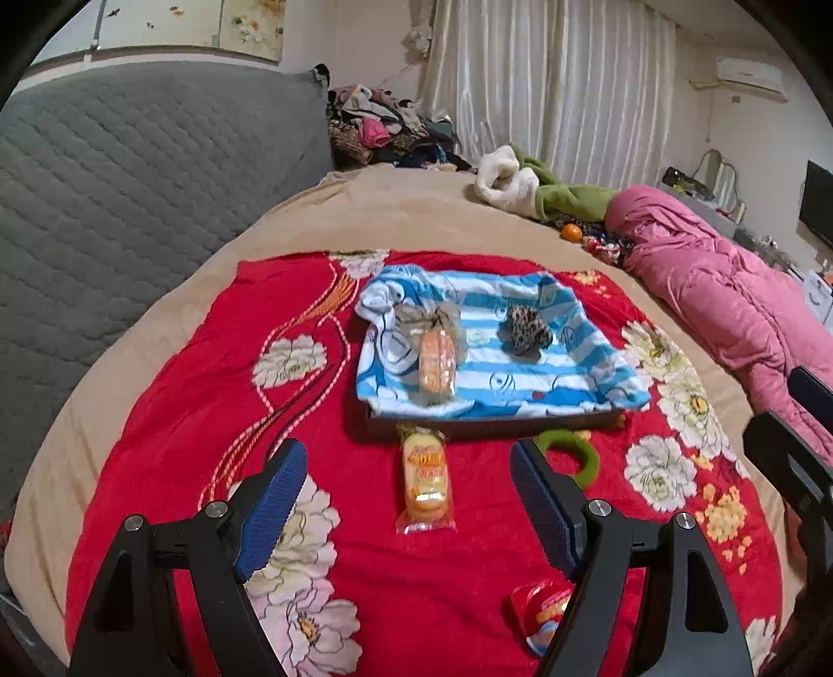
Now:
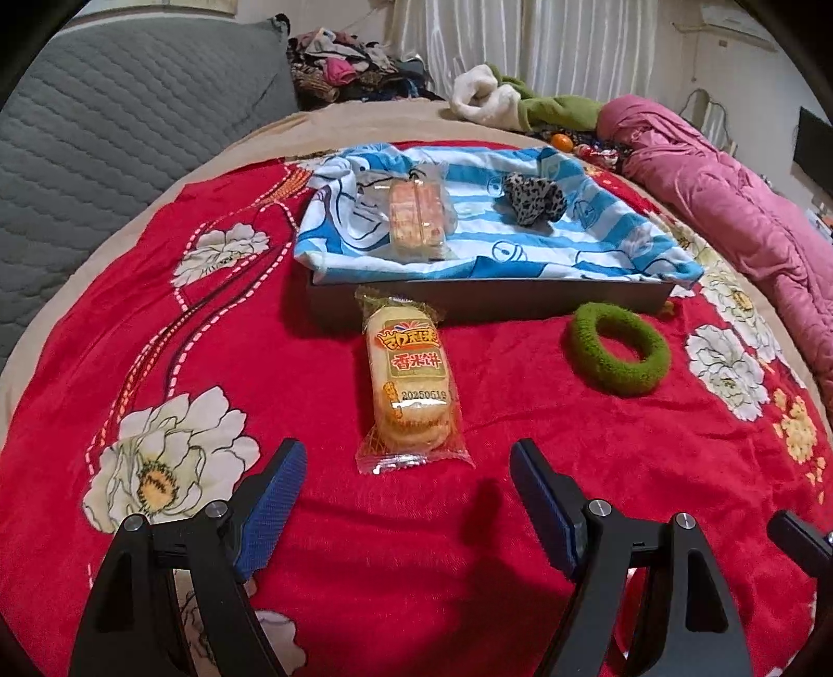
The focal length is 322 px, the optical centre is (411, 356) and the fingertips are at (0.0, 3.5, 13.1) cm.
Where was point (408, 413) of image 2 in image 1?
[424, 503]
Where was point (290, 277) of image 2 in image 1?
[347, 394]
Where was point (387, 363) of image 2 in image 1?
[414, 474]
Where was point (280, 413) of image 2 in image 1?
[350, 495]
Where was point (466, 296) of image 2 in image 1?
[464, 427]
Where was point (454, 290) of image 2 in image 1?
[457, 425]
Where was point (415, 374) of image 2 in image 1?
[429, 482]
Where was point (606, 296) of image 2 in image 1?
[565, 423]
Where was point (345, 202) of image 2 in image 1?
[387, 336]
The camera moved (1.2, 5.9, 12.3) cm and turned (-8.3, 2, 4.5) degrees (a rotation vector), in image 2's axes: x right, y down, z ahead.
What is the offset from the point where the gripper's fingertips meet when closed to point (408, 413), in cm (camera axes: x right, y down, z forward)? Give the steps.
In image 1: (424, 503)
Lens distortion: too large to triangulate
Estimated depth ≈ 13.7 cm
Right of the camera = (x − centre x) × depth ÷ focal length = (408 − 411) × 13.7 ÷ 322 = -0.1 cm
Down from the camera = (y − centre y) × depth ÷ focal length = (413 − 356) × 13.7 ÷ 322 = 2.4 cm
Offset = (right, down, depth) − fingertips = (-0.1, 2.4, 13.7) − (0.0, 3.5, 13.1) = (-0.1, -1.1, 0.6) cm
Would closing now pinch that exact spot? maybe
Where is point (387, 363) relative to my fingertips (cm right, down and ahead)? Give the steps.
In image 1: (414, 474)
Lens distortion: too large to triangulate
Estimated depth ≈ 15.2 cm
Right of the camera = (x − centre x) × depth ÷ focal length = (387 − 411) × 15.2 ÷ 322 = -1.1 cm
Down from the camera = (y − centre y) × depth ÷ focal length = (363 − 356) × 15.2 ÷ 322 = 0.3 cm
Offset = (right, down, depth) − fingertips = (-1.1, 0.3, 15.2) − (0.0, 3.5, 13.1) = (-1.1, -3.2, 2.1) cm
Would closing now pinch that exact spot? no
